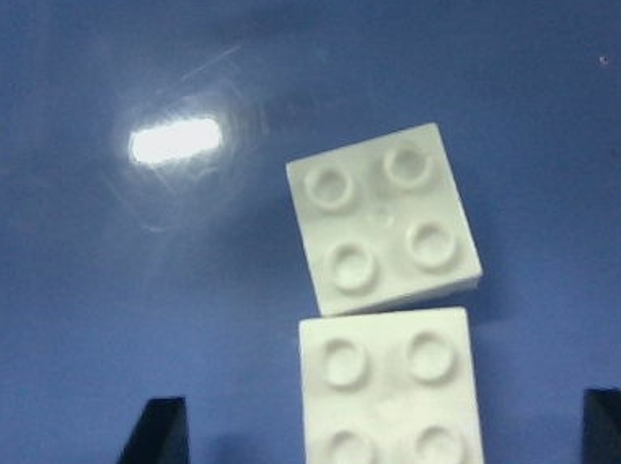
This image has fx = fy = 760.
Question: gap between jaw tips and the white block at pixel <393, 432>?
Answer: 2.6 centimeters

